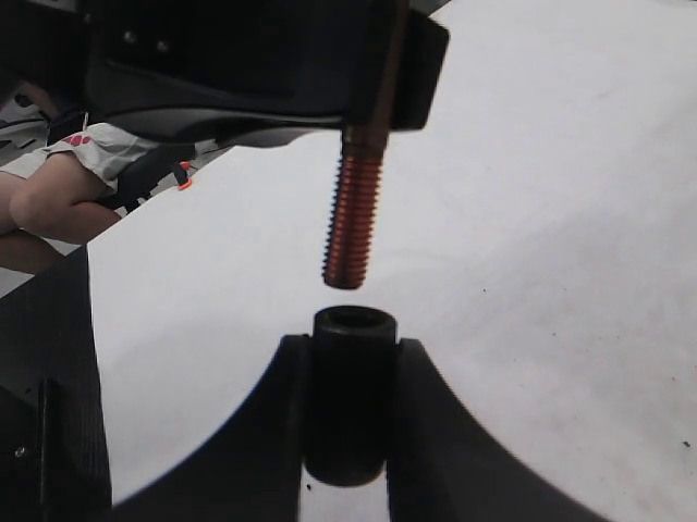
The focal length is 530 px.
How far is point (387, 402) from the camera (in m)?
0.108
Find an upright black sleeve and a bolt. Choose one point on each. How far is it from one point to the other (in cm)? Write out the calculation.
Upright black sleeve: at (351, 393), depth ≈ 10.6 cm
Bolt: at (354, 223), depth ≈ 10.8 cm
Gap in the image plane ≈ 3.4 cm
Depth gap = 10.8 - 10.6 = 0.2 cm
Distance = √(gap in the image plane² + depth gap²) = √(3.4² + 0.2²) = 3.4 cm
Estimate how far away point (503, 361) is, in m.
0.293
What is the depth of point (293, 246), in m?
0.451
